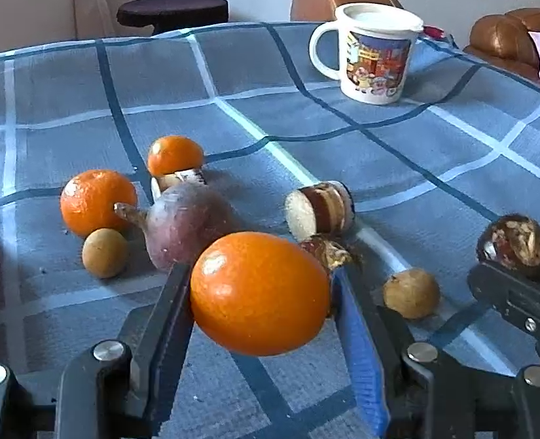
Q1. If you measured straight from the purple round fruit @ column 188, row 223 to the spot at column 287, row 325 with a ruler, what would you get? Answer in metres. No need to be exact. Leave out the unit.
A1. 0.10

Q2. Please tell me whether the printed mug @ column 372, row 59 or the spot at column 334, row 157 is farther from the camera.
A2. printed mug @ column 372, row 59

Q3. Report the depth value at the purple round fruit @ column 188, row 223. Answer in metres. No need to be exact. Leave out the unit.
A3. 0.19

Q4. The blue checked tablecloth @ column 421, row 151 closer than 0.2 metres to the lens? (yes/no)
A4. no

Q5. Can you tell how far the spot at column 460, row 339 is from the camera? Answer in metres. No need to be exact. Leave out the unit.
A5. 0.19

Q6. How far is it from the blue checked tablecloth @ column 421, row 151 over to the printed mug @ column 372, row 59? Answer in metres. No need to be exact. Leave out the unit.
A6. 0.12

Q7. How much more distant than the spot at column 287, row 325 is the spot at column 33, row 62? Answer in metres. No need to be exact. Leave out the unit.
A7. 0.24

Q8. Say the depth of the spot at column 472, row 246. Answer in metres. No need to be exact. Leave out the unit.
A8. 0.25

